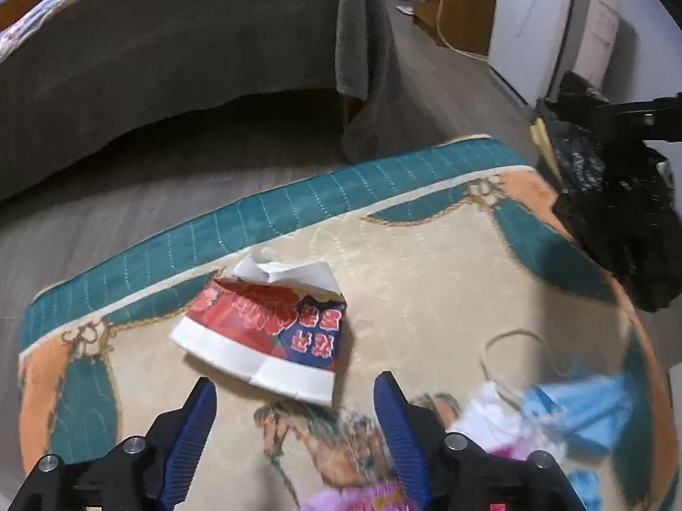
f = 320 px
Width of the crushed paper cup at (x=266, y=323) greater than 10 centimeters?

No

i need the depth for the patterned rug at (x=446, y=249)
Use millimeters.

198 millimeters

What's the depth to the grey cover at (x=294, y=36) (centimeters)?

38.4 centimeters

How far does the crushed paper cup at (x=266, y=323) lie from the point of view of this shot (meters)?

0.174 meters

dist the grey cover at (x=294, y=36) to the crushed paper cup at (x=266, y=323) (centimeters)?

49.6 centimeters

